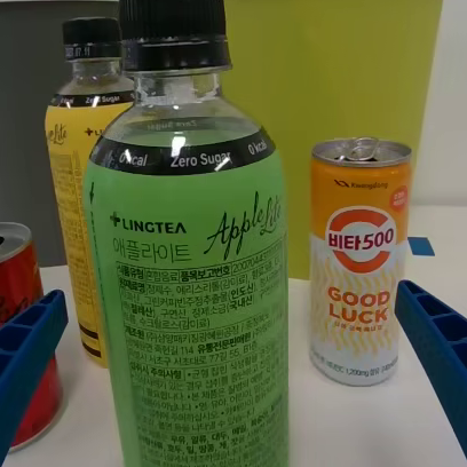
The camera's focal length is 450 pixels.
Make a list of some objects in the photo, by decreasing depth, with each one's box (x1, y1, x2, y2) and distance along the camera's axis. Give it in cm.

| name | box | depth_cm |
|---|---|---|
| yellow plastic bottle | [45, 17, 133, 367] | 23.9 |
| orange beverage can | [310, 137, 411, 386] | 21.8 |

